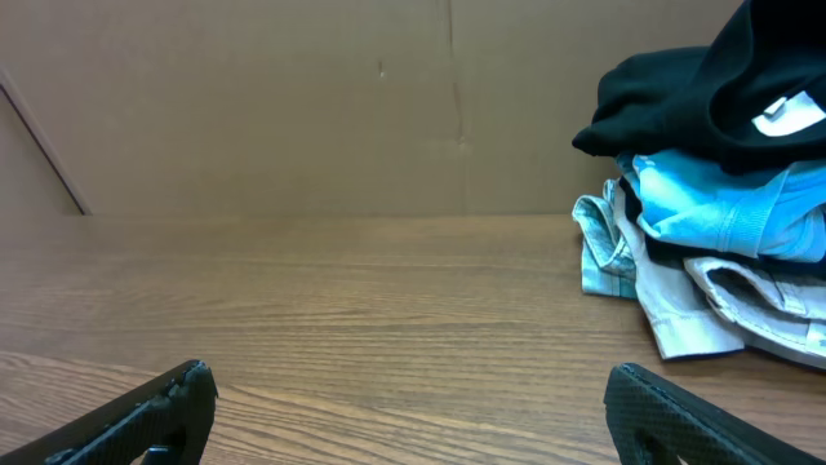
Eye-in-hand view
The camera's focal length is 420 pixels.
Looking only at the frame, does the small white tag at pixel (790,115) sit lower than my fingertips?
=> No.
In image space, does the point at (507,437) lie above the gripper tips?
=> No.
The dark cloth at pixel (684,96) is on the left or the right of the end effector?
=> Right, I think.
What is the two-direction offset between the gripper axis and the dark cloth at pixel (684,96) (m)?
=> It's 0.195 metres right and 0.035 metres up in the gripper's frame.
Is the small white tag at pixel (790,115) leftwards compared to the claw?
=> no
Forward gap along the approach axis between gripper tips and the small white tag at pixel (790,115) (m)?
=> Something like 0.209 metres.
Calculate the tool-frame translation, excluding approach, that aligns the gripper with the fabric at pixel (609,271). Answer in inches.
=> To line the gripper up with the fabric at pixel (609,271) in its own frame, it should move 7.4 inches right and 5.1 inches down.
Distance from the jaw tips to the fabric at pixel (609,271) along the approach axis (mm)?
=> 273 millimetres.
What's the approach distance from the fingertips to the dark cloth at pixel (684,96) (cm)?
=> Around 24.0 centimetres forward.
